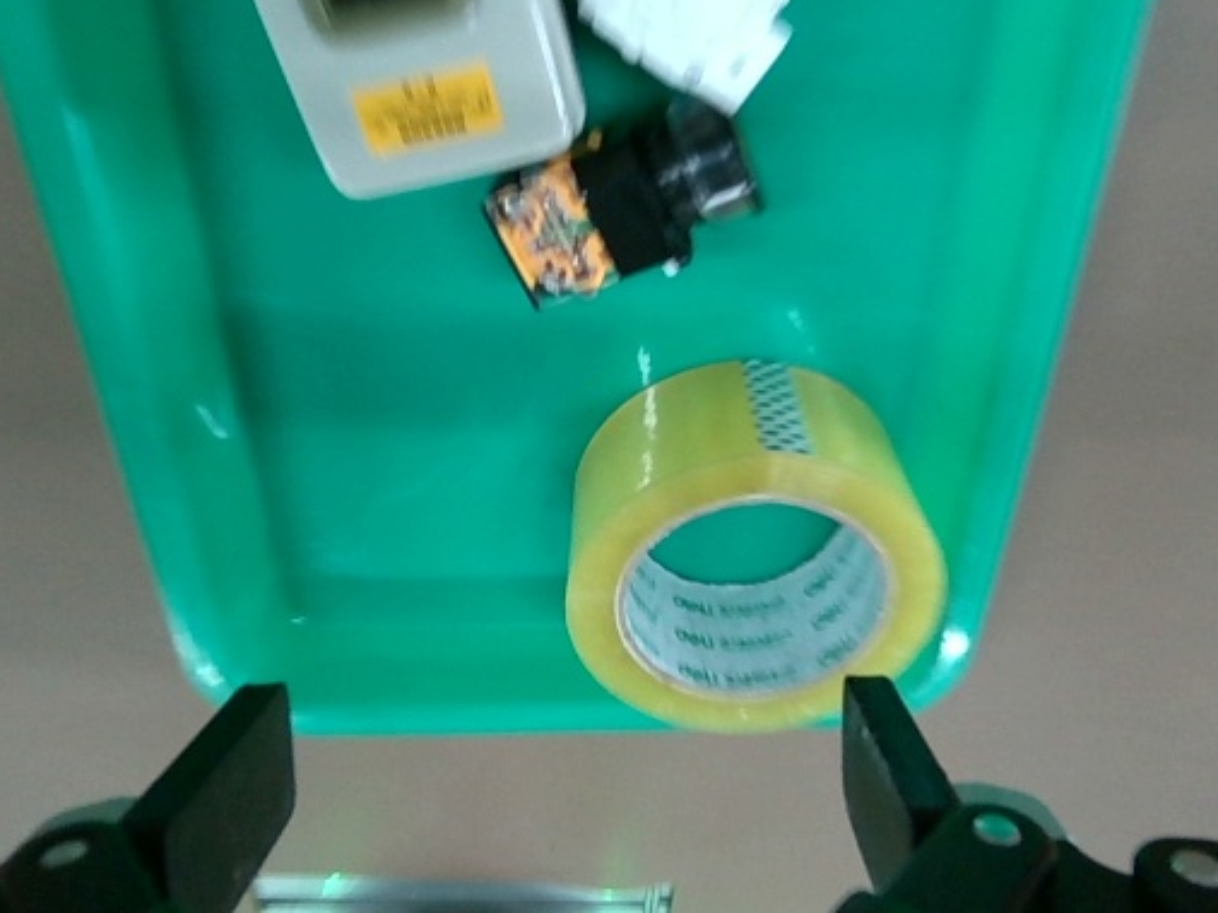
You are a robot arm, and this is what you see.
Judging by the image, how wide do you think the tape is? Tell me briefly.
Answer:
A grasp on the tape requires a jaw opening of about 107 mm.
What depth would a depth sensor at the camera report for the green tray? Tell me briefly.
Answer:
The green tray appears at a camera distance of 295 mm.
